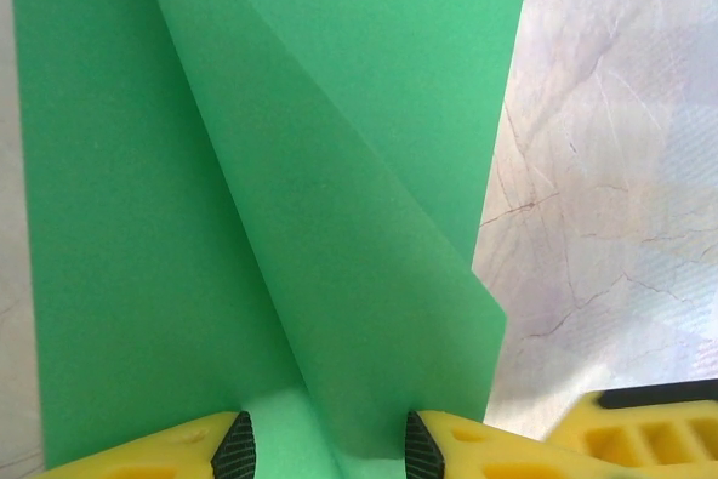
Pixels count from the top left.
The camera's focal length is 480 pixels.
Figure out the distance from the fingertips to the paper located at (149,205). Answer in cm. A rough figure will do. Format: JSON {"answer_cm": 5}
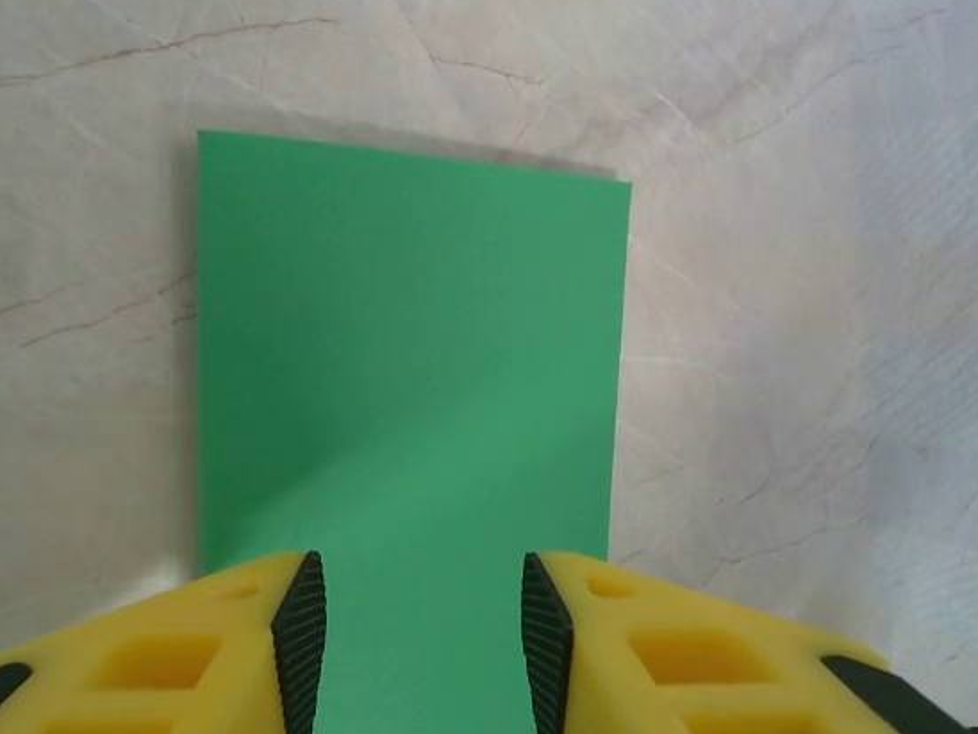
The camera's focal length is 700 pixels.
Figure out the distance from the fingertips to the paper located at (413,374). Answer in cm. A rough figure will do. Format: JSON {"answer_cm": 4}
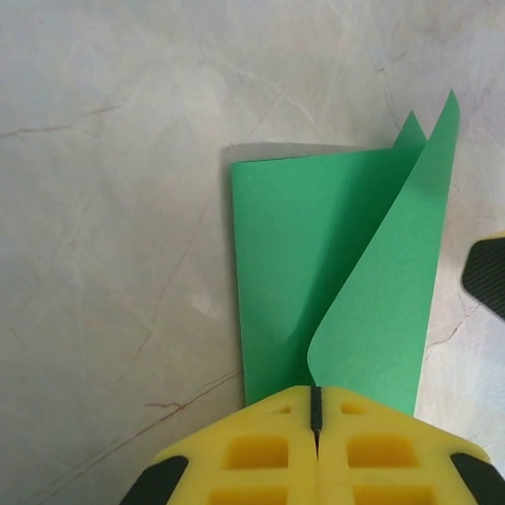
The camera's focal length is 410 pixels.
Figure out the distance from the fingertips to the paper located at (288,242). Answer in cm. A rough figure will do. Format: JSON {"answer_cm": 4}
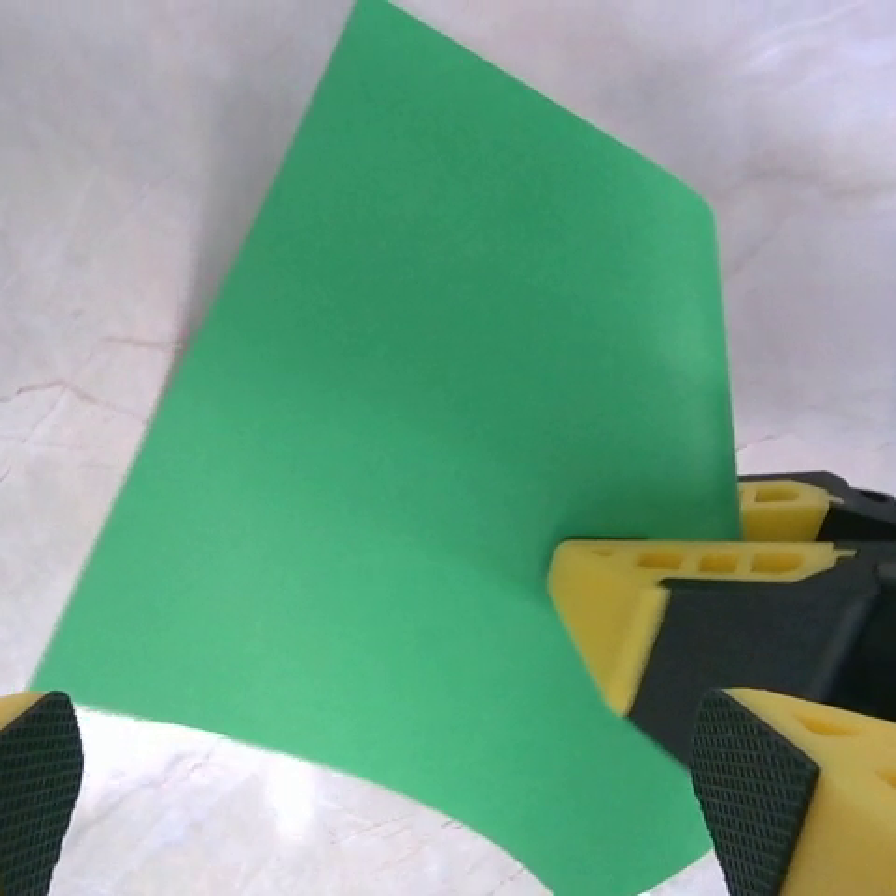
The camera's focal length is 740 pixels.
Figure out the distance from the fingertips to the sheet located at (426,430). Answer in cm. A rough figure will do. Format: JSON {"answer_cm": 11}
